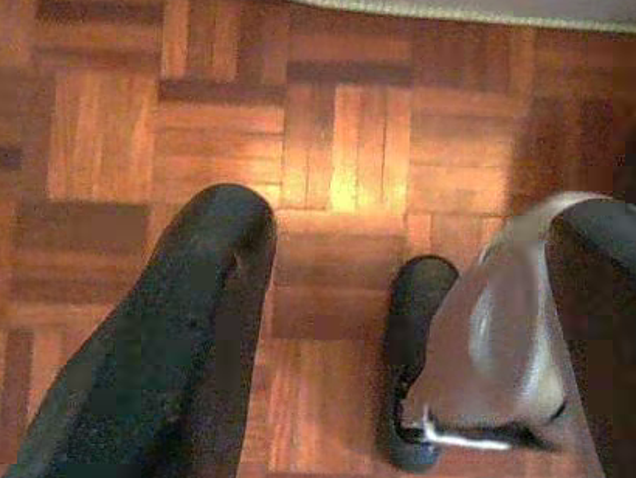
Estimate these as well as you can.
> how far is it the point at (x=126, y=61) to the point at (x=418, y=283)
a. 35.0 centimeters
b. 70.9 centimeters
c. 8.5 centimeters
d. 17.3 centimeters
a. 35.0 centimeters
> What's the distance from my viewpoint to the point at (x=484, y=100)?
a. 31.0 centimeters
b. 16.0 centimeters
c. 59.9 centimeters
c. 59.9 centimeters
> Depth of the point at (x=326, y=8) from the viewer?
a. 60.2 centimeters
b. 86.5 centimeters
a. 60.2 centimeters
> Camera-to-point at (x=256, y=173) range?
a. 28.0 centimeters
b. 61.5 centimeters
b. 61.5 centimeters
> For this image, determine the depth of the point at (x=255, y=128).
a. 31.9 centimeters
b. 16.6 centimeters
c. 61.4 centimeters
c. 61.4 centimeters
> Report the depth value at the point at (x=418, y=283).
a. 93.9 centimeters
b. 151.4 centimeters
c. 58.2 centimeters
c. 58.2 centimeters
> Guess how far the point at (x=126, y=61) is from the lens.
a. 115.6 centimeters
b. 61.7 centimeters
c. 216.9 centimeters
b. 61.7 centimeters
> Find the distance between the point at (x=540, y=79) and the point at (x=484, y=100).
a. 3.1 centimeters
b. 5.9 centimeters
b. 5.9 centimeters
